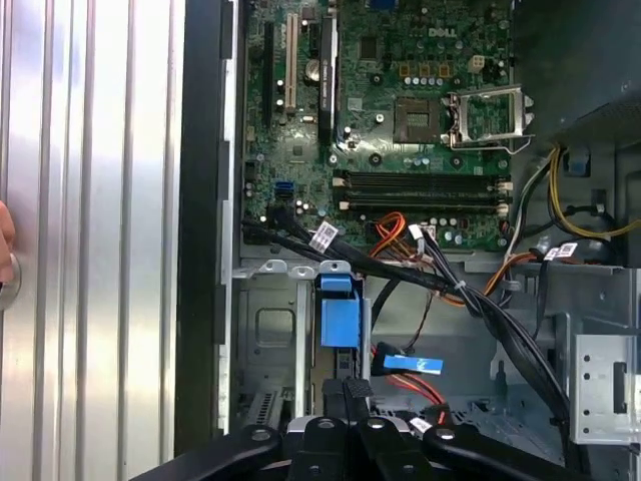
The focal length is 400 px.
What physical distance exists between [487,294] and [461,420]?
0.113m

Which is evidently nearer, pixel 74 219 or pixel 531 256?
pixel 531 256

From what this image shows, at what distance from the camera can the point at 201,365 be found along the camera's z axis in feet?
0.666

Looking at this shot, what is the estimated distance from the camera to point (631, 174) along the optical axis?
0.361 meters

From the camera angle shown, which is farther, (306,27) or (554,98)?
(306,27)

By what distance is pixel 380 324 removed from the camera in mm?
378

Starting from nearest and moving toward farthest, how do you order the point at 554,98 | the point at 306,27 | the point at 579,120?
the point at 579,120, the point at 554,98, the point at 306,27

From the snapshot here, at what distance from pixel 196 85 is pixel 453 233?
254mm

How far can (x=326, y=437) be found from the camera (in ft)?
0.354

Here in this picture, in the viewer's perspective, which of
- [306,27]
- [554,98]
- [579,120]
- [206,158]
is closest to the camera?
[206,158]

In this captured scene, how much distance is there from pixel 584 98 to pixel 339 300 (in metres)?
0.227

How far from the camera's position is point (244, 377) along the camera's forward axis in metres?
0.371

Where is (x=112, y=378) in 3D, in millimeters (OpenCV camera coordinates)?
(-196, 127, 376)

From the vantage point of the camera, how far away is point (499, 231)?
1.193 feet

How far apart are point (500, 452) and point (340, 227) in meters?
0.264

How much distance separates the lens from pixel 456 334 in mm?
379

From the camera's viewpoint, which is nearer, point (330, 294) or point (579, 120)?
point (330, 294)

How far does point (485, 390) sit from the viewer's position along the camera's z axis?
0.377 m

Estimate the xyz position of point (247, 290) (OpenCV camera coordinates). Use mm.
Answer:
(-66, 42, 374)

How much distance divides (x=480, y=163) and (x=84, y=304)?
39.5cm

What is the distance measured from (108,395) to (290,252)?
222 millimetres

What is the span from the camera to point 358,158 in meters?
0.363

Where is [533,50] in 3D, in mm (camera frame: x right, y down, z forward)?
(187, -169, 342)
